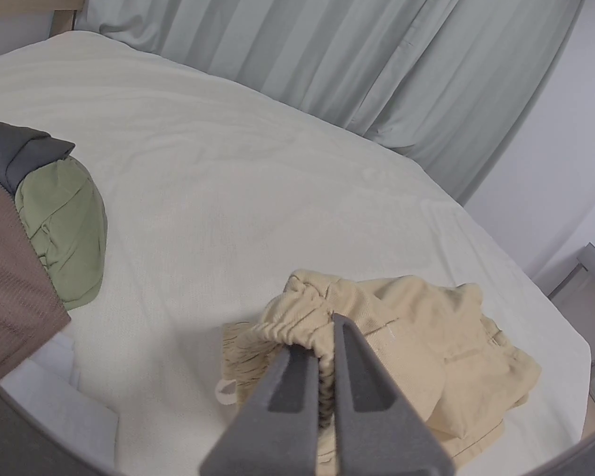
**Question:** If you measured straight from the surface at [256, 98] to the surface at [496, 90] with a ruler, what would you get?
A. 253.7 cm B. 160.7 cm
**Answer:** B

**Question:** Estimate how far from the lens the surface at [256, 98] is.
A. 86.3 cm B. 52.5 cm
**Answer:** A

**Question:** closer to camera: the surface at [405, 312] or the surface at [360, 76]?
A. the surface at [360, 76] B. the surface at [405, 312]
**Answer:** B

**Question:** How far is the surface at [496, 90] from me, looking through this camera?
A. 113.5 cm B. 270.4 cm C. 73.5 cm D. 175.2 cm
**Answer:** A

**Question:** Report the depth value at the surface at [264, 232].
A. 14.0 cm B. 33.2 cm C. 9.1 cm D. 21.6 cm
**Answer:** B

